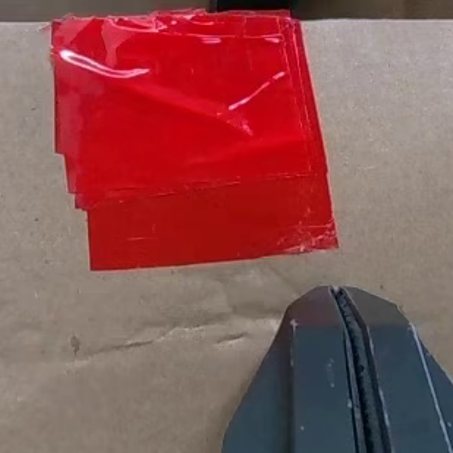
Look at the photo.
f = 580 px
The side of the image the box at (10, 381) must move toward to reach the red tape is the right.
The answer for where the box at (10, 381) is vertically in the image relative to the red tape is down.
